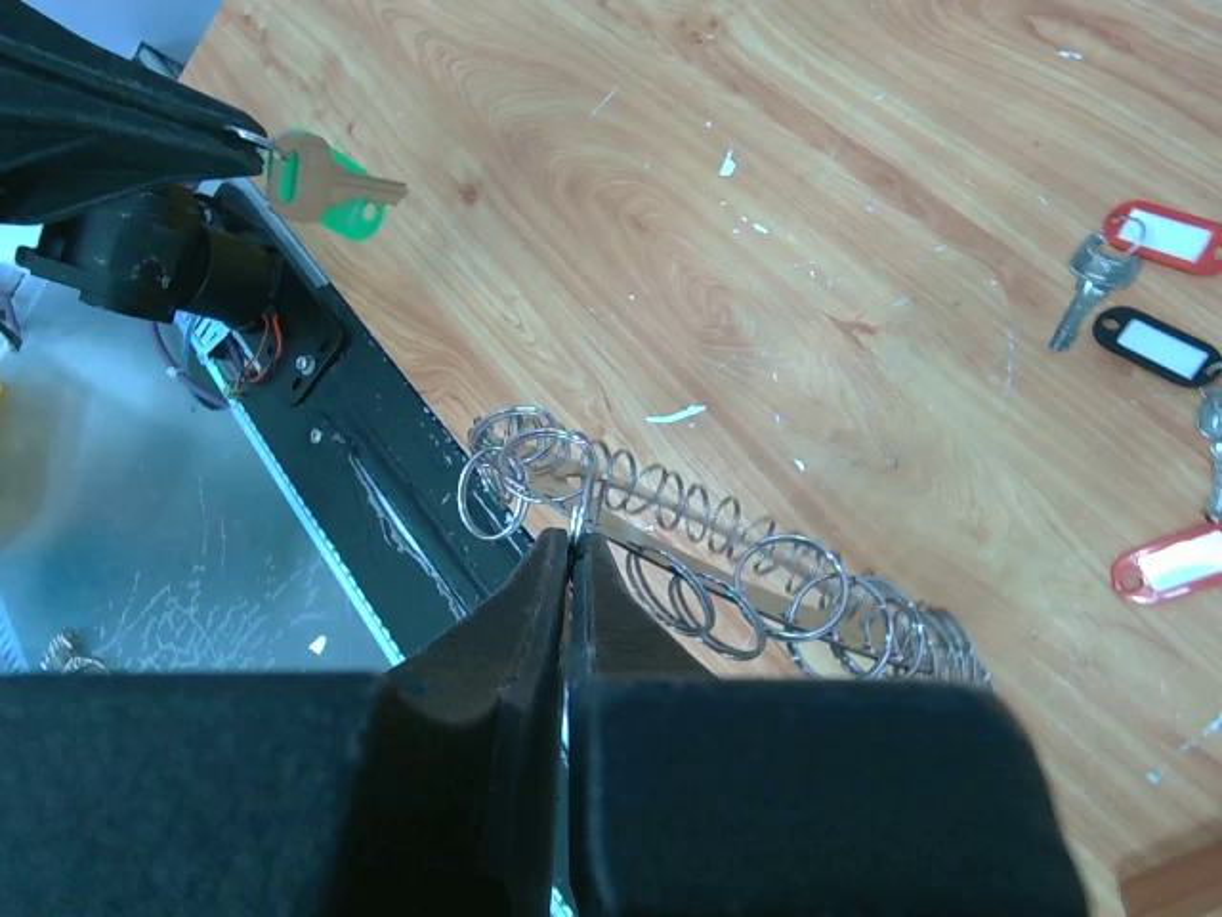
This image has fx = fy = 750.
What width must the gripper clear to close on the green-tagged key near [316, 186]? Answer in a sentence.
The true width of the green-tagged key near [316, 186] is 0.8 inches.
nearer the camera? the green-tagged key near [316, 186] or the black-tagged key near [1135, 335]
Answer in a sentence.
From the camera's viewpoint, the closer of the green-tagged key near [316, 186] and the black-tagged key near [1135, 335] is the green-tagged key.
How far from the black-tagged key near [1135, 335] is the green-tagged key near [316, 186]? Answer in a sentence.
The estimated distance from the black-tagged key near [1135, 335] to the green-tagged key near [316, 186] is 12.5 inches.
